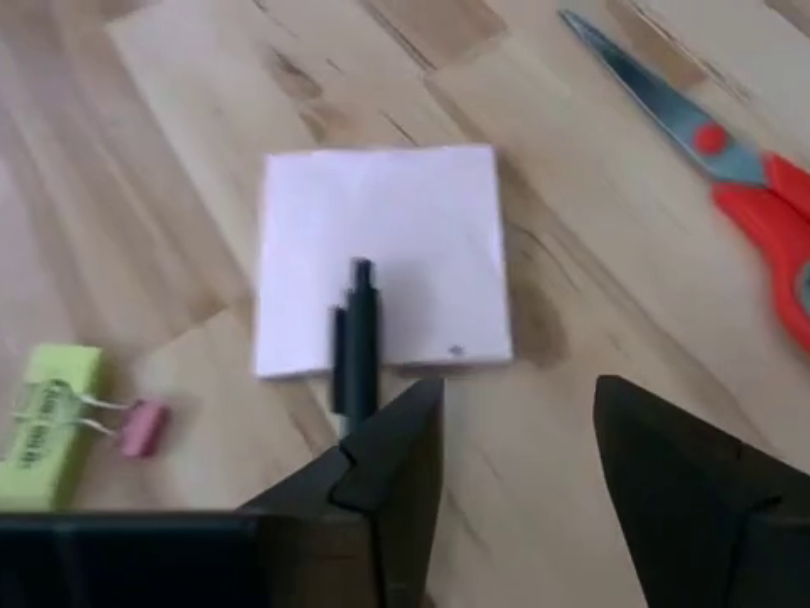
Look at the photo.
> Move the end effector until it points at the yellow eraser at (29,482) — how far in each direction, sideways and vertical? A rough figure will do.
left by 13 cm; down by 4 cm
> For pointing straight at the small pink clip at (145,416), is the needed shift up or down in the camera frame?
down
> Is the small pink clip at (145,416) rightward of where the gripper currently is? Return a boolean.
false
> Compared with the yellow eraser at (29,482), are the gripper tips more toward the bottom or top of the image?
top
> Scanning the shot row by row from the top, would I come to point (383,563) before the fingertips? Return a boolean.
false
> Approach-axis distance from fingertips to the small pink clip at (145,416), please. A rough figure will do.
4 cm
